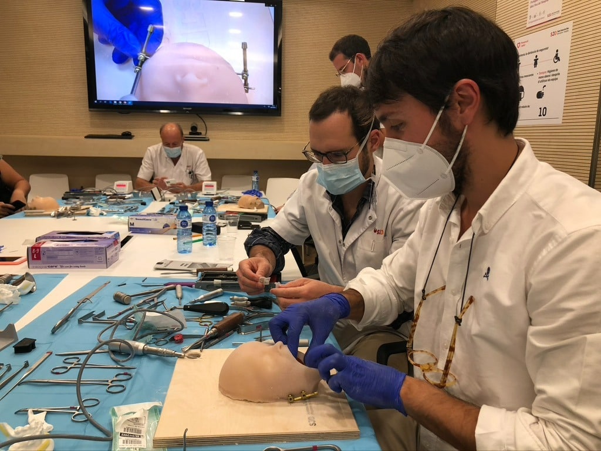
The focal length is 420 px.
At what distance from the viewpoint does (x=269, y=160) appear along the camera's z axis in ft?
17.1

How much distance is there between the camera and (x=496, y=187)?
94 centimetres

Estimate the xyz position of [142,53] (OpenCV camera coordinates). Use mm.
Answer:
(-1772, -1924, 4688)

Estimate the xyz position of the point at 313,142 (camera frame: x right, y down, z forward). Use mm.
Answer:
(50, -326, 1645)

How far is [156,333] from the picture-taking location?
121cm

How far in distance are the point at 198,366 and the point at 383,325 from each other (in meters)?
0.63

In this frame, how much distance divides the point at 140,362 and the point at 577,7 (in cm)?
274

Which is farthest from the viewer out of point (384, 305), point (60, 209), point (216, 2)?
point (216, 2)

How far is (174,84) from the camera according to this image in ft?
15.7

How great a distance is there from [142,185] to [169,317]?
3583 mm

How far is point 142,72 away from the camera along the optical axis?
15.5 feet

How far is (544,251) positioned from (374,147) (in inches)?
37.7

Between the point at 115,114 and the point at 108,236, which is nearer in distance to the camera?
the point at 108,236

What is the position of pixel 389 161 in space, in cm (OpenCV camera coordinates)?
(24, -17, 112)

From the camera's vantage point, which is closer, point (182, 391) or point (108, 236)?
point (182, 391)

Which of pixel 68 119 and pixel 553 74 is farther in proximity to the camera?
pixel 68 119

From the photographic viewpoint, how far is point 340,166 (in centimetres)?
161

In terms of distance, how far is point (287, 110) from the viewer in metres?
5.15

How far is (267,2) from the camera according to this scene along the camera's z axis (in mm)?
4750

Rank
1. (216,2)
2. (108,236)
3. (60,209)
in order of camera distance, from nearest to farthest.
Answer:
(108,236), (60,209), (216,2)

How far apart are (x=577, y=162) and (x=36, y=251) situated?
9.00 feet

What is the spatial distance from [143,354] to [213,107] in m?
4.20

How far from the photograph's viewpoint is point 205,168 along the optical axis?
4.63 metres
